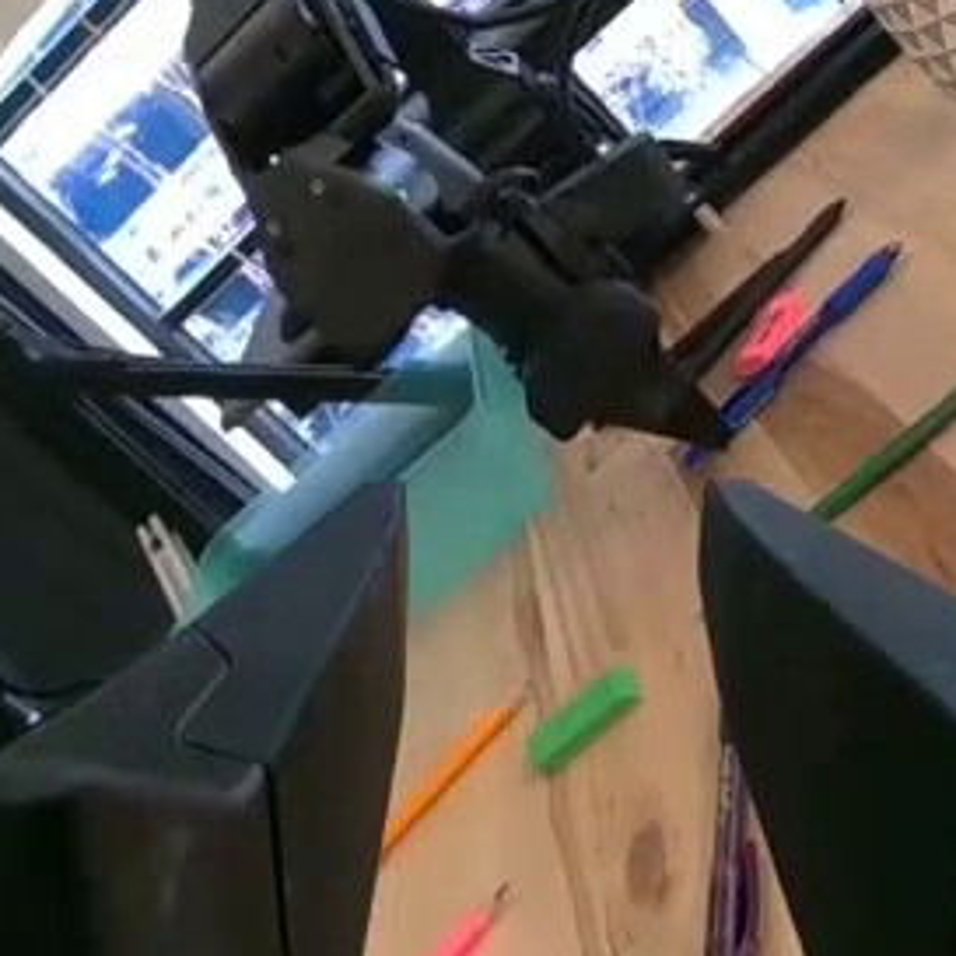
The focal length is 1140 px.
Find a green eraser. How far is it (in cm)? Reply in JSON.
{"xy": [604, 702], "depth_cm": 43.3}
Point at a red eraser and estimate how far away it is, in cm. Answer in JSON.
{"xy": [782, 316], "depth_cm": 57.3}
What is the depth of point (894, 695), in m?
0.07
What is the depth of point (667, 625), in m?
0.45
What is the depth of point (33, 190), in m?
3.57
